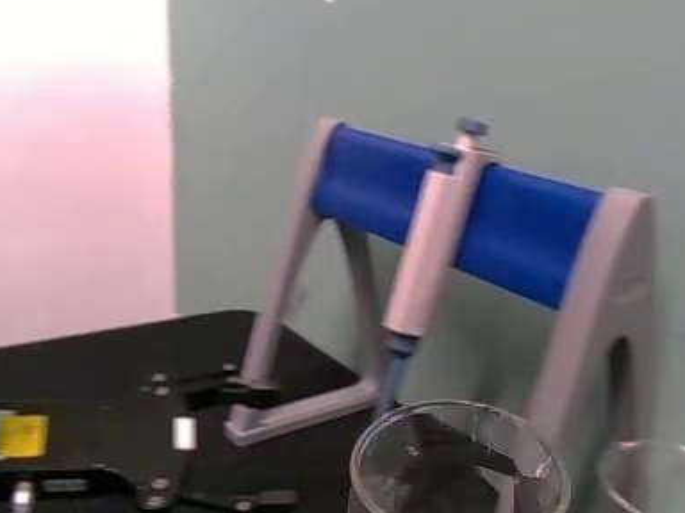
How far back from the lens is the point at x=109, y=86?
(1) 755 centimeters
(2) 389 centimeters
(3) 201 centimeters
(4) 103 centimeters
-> 4
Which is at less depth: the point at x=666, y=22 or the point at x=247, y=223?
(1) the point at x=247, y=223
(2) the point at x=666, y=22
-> 2
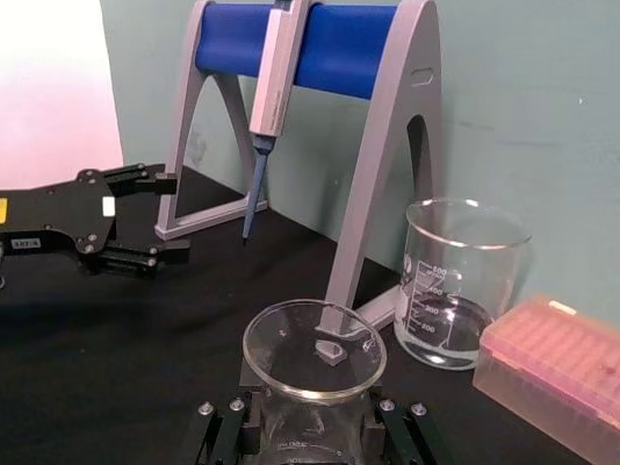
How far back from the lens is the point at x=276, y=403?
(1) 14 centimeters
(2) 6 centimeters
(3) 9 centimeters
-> 1
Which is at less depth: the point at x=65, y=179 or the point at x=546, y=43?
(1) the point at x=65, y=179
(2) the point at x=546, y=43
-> 2
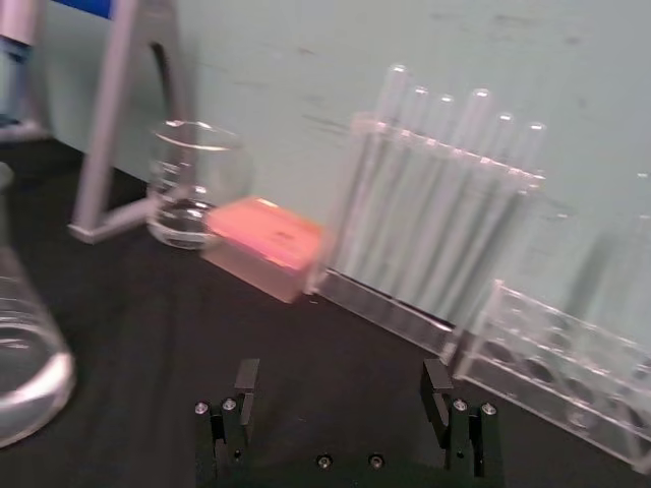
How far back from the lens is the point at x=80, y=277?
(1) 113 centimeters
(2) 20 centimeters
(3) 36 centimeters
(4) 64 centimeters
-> 3
